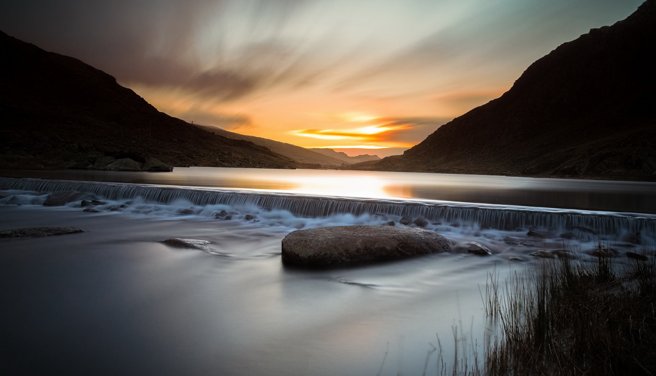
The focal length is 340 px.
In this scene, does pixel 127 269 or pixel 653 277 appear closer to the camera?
pixel 653 277

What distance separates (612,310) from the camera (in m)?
3.38

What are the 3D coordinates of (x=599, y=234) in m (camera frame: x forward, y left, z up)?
(10.49, -8.31, -1.43)

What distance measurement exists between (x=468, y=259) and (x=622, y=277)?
125 inches

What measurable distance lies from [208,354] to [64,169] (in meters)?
48.2

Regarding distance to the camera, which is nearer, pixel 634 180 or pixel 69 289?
pixel 69 289

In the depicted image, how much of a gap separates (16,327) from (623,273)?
843 centimetres

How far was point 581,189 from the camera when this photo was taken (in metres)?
33.2

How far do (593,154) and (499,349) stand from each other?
8768 centimetres

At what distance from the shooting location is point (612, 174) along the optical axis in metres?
59.1

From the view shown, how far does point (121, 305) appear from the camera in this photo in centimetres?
486

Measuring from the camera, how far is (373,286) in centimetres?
589

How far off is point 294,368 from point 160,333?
68.4 inches

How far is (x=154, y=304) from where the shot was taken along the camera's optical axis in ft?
16.3

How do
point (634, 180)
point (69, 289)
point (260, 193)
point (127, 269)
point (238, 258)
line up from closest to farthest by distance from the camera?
1. point (69, 289)
2. point (127, 269)
3. point (238, 258)
4. point (260, 193)
5. point (634, 180)

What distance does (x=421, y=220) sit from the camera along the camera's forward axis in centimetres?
1196

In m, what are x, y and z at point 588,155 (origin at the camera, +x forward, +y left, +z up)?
(74.62, -56.78, 7.05)

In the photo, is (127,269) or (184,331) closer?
(184,331)

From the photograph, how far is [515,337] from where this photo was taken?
3.20 metres

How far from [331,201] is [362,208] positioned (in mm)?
1402

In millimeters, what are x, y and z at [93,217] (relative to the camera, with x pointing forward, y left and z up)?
(12820, 8783, -1118)

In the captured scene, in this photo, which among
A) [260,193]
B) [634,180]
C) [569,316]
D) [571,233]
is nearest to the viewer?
[569,316]

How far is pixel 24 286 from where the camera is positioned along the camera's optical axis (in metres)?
5.54
